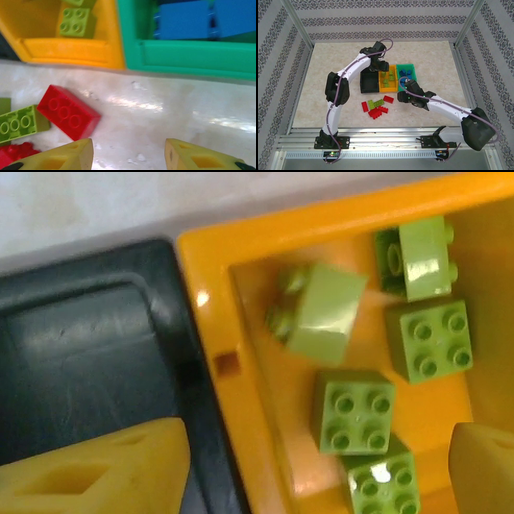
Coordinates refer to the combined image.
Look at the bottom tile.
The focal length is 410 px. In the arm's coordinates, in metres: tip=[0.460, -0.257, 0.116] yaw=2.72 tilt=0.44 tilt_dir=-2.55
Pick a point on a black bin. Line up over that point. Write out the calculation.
Black bin: at (83, 341)
Spot straight below the gripper: (269, 351)
Offset right in the picture ≈ -0.076 m
Offset up in the picture ≈ 0.006 m
Picture right, in the arm's axes = (cos(yaw), sin(yaw)) = (cos(2.72), sin(2.72)) = (-0.912, 0.409)
Picture up, in the arm's axes = (-sin(yaw), cos(yaw)) = (-0.409, -0.912)
Move = offset right * picture right + offset up * picture up = -0.076 * (-0.912, 0.409) + 0.006 * (-0.409, -0.912) = (0.067, -0.037) m
New position = tip + move = (0.460, -0.257) + (0.067, -0.037) = (0.527, -0.294) m
Distance to move = sqrt(0.067^2 + (-0.037)^2) = 0.077 m
Lined up before the move (within 0.02 m)? 0.077 >= 0.02, so no
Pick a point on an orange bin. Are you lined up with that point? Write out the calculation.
Orange bin: at (204, 262)
Spot straight below the gripper: (269, 351)
Offset right in the picture ≈ -0.026 m
Offset up in the picture ≈ 0.040 m
Picture right, in the arm's axes = (cos(yaw), sin(yaw)) = (cos(2.72), sin(2.72)) = (-0.912, 0.409)
Picture up, in the arm's axes = (-sin(yaw), cos(yaw)) = (-0.409, -0.912)
Move = offset right * picture right + offset up * picture up = -0.026 * (-0.912, 0.409) + 0.040 * (-0.409, -0.912) = (0.007, -0.047) m
New position = tip + move = (0.460, -0.257) + (0.007, -0.047) = (0.467, -0.304) m
Distance to move = sqrt(0.007^2 + (-0.047)^2) = 0.048 m
Lined up (within 0.02 m)? 0.048 >= 0.02, so no
